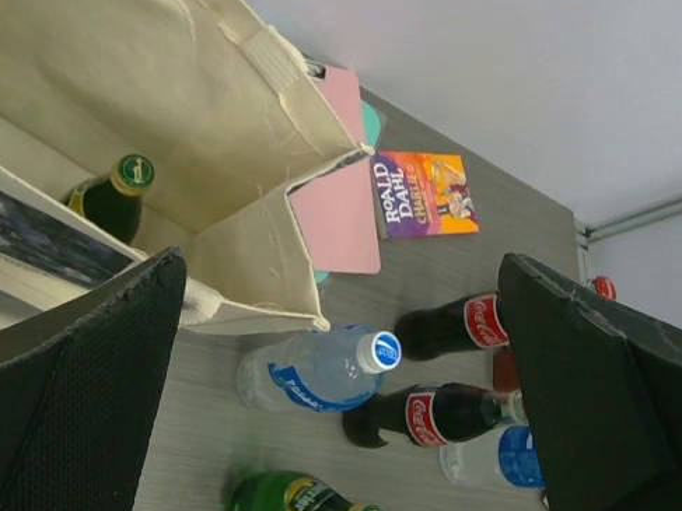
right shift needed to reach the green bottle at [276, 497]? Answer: No.
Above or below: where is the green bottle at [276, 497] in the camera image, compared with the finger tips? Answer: Below.
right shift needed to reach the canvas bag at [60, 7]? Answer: No.
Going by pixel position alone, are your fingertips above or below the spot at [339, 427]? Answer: Above.
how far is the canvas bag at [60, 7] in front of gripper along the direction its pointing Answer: 0.270 m.
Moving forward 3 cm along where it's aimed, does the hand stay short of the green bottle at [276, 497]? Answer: No.
